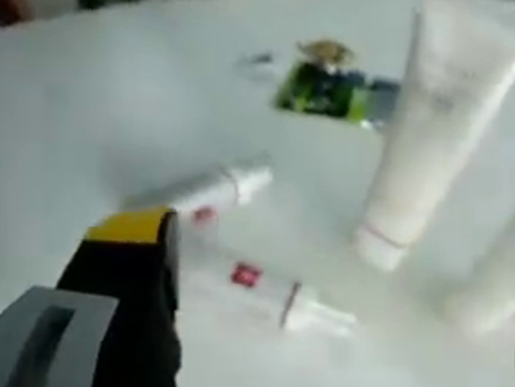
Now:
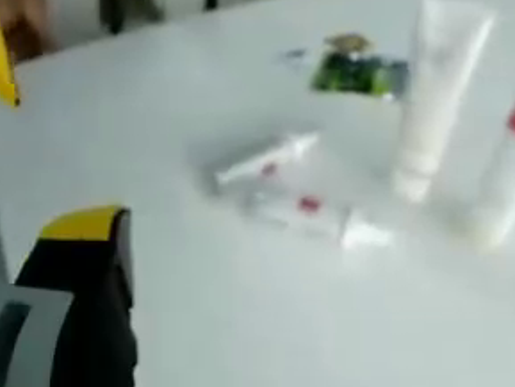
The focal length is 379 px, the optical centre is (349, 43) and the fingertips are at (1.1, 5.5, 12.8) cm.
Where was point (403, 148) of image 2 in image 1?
[377, 204]
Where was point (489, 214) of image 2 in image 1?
[476, 308]
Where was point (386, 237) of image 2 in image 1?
[344, 324]
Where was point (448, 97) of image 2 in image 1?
[445, 141]
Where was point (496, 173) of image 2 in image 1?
[493, 259]
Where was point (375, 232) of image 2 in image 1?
[329, 317]
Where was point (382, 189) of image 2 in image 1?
[344, 251]
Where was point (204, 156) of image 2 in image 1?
[129, 184]
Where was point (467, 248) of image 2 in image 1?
[447, 340]
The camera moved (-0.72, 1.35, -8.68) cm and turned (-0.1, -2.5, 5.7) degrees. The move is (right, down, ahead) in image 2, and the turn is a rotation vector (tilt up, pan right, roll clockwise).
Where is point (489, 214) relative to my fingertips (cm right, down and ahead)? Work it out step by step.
Match in image 1: (476, 308)
Lens distortion: too large to triangulate
Depth ≈ 26.1 cm
Right of the camera ≈ 10.9 cm
Down from the camera ≈ 13.4 cm
Offset = (right, down, depth) - fingertips = (10.9, 13.4, 26.1) - (1.1, 5.5, 12.8) = (9.8, 7.9, 13.3) cm
Between the fingers? no
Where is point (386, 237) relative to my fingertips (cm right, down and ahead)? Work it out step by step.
Match in image 1: (344, 324)
Lens distortion: too large to triangulate
Depth ≈ 26.1 cm
Right of the camera ≈ 2.8 cm
Down from the camera ≈ 14.7 cm
Offset = (right, down, depth) - fingertips = (2.8, 14.7, 26.1) - (1.1, 5.5, 12.8) = (1.7, 9.2, 13.3) cm
Between the fingers? no
